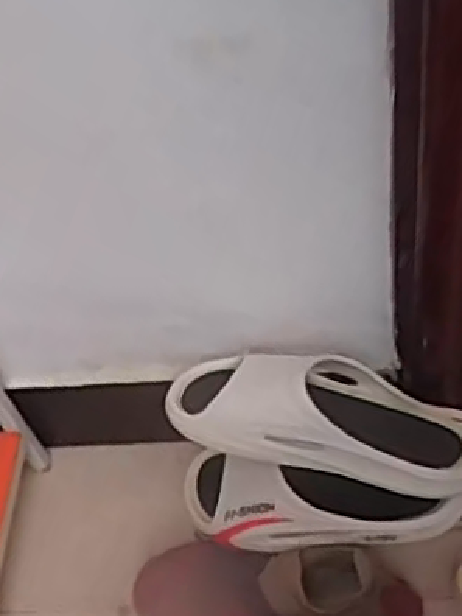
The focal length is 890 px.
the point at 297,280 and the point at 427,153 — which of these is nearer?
the point at 427,153

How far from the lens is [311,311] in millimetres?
804

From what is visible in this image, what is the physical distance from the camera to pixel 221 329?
822mm

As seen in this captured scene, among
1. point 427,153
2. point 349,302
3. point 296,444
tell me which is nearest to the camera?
point 427,153

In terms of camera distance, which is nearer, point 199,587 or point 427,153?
point 427,153

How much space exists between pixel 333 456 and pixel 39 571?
1.144ft

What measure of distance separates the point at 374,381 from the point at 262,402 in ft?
0.39

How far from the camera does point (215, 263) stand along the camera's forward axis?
76.7cm

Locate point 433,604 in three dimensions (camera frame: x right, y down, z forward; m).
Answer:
(0.188, 0.276, 0.796)

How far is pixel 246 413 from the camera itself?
2.355 feet

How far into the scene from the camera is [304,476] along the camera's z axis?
0.73m

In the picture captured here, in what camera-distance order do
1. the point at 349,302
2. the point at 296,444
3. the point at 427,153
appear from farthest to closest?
the point at 349,302
the point at 296,444
the point at 427,153

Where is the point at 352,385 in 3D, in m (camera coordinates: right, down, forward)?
(0.107, 0.068, 0.783)

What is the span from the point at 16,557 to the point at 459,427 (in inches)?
17.94

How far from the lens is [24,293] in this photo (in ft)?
2.62

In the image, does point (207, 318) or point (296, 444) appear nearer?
point (296, 444)

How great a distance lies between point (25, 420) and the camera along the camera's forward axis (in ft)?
3.03

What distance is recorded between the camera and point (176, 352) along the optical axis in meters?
0.84

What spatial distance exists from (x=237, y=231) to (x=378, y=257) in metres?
0.12

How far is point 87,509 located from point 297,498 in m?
0.28

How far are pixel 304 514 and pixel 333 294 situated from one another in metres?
0.19

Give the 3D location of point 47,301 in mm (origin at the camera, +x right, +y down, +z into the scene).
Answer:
(-158, -4, 805)

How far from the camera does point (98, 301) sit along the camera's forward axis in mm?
804
